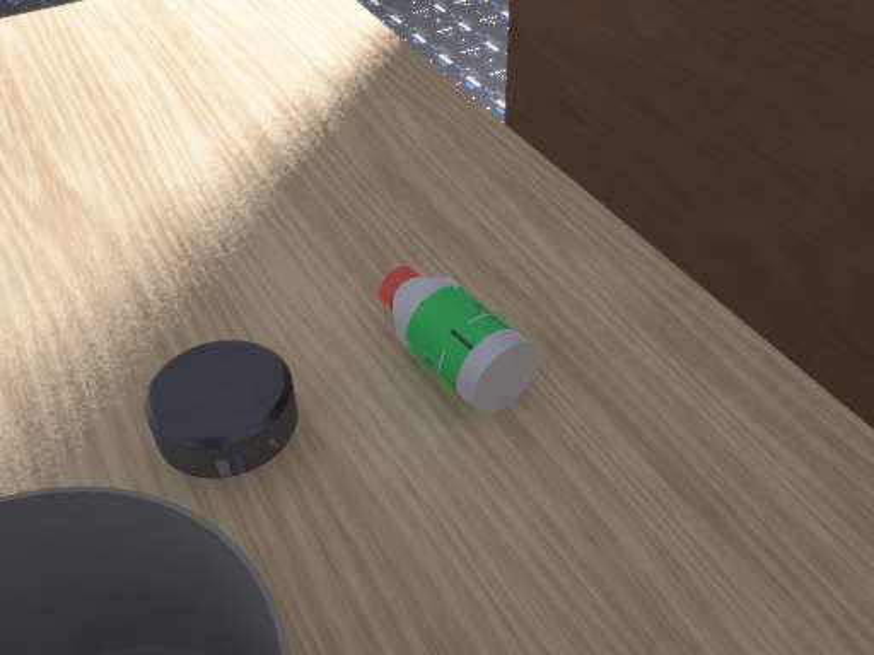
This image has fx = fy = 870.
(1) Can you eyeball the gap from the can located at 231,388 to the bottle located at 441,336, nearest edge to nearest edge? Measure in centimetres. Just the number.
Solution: 7.3
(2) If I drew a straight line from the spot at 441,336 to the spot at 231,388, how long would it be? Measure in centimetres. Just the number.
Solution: 12.6
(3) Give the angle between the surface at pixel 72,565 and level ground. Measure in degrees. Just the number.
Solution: 89
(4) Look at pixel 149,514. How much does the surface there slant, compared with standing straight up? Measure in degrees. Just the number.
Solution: 0
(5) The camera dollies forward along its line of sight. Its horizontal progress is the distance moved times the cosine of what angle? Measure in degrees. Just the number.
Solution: 43
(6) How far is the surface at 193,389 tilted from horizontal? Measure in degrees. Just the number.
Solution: 0
